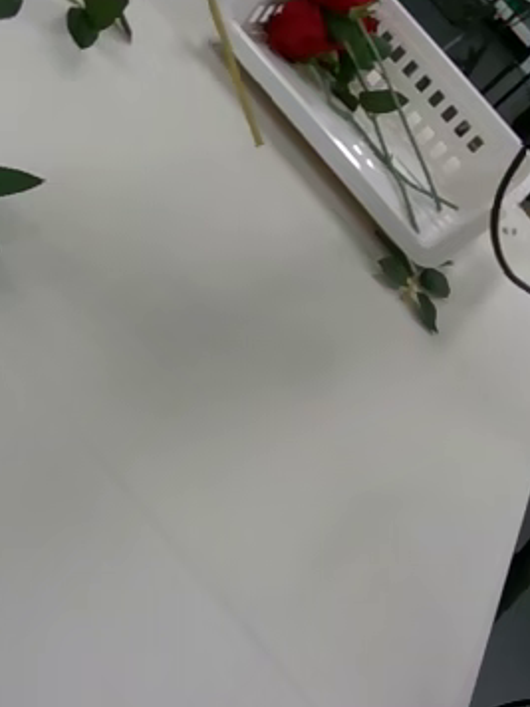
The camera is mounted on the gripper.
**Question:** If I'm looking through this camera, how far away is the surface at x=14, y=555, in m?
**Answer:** Approximately 0.378 m

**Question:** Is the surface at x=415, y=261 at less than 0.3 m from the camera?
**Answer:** Nope

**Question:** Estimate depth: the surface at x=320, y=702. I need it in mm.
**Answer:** Approximately 443 mm

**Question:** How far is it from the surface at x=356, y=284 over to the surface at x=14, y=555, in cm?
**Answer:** Approximately 41.7 cm

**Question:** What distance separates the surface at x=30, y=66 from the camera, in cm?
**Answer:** Approximately 58.3 cm

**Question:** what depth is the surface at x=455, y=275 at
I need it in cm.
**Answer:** Approximately 85.5 cm

